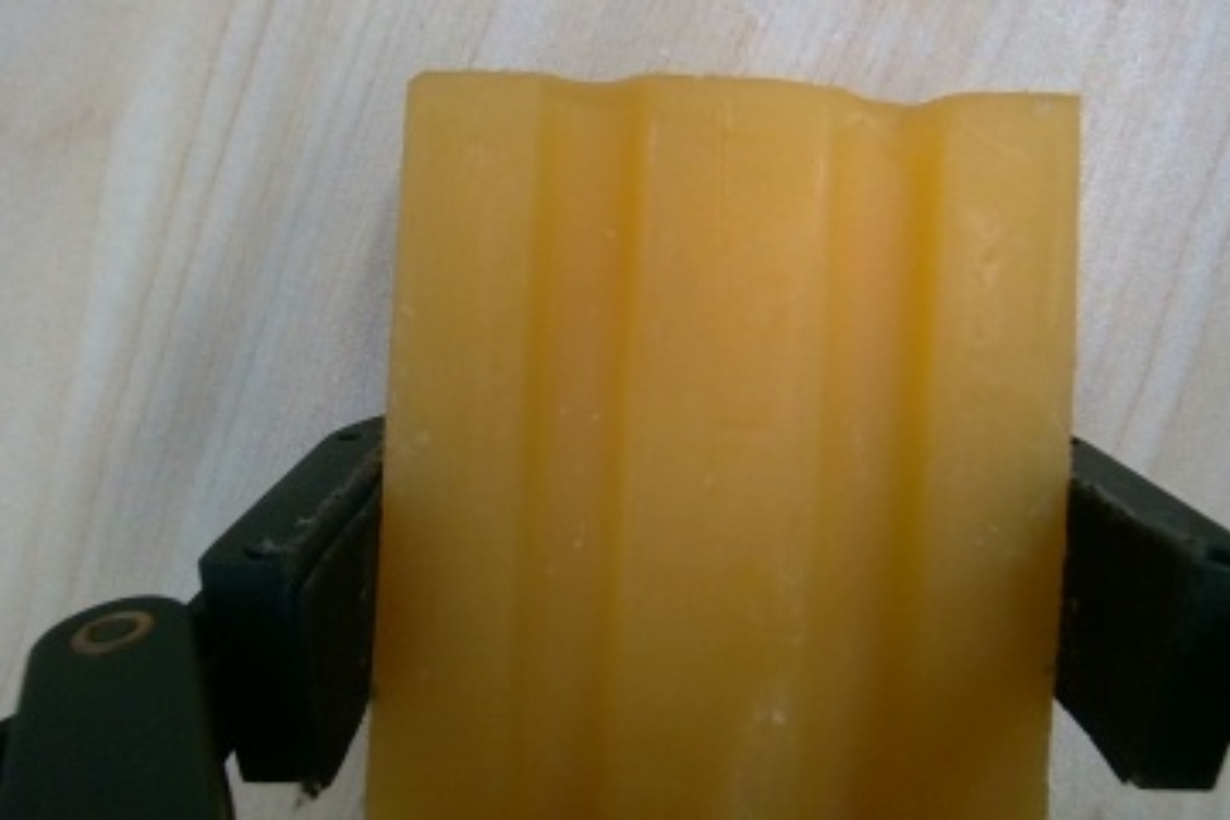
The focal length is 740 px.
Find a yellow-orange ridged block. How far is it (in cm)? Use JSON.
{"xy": [722, 462], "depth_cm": 6.9}
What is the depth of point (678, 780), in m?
0.07
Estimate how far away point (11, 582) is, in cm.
11.1
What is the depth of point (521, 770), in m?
0.07
